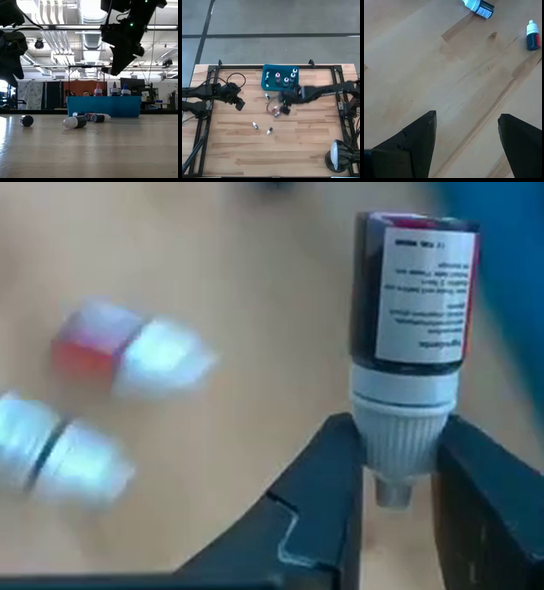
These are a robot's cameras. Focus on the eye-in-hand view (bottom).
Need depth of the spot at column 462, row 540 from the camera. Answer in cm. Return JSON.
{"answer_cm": 8}

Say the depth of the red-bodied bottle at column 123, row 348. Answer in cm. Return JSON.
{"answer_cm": 21}

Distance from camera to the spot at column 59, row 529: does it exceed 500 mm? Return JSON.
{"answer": false}

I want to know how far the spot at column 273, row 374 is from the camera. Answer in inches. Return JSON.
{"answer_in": 9}

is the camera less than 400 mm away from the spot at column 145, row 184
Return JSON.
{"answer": true}

